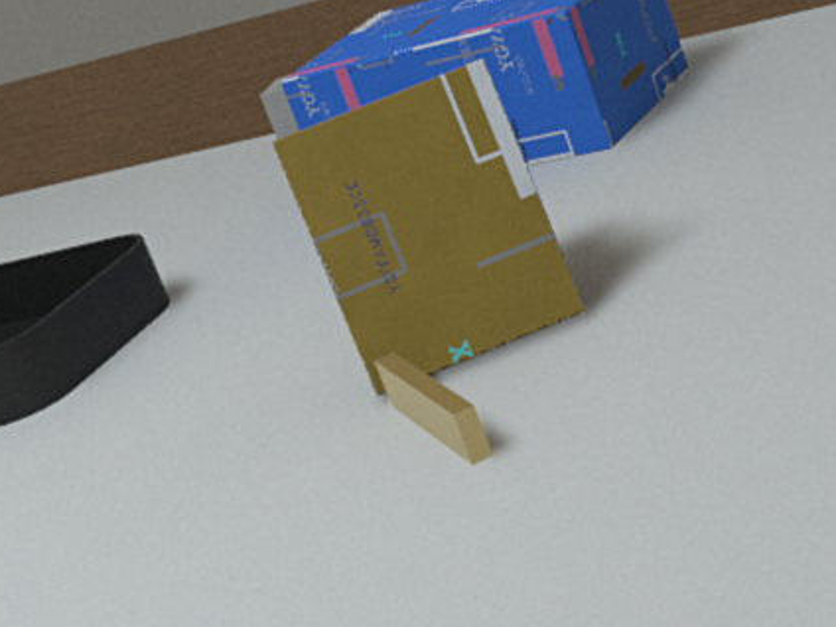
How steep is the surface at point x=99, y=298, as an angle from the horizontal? 90°
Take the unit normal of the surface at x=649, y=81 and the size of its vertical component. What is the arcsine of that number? 0°
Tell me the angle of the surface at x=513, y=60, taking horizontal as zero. 90°
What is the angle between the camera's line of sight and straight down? 73°
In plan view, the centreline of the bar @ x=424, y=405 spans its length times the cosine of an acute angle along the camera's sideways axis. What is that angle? 71°
